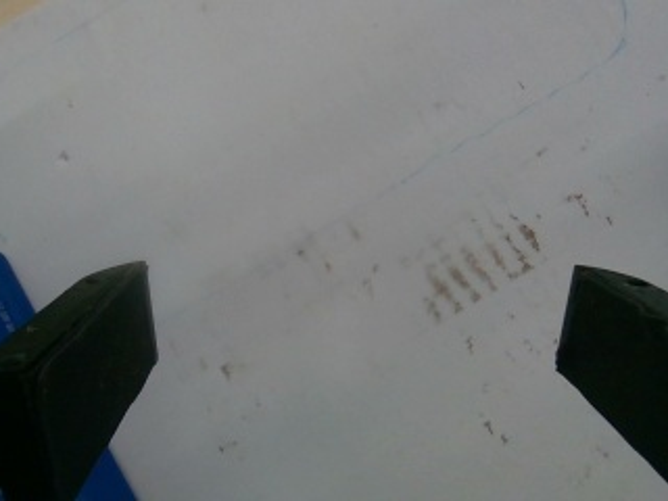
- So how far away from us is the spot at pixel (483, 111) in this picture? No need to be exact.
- 26 centimetres.
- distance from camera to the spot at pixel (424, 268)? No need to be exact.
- 25 centimetres.
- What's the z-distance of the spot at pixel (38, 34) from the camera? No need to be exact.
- 26 centimetres.
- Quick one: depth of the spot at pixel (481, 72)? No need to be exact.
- 26 centimetres.
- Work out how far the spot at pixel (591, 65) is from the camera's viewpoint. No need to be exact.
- 26 centimetres.
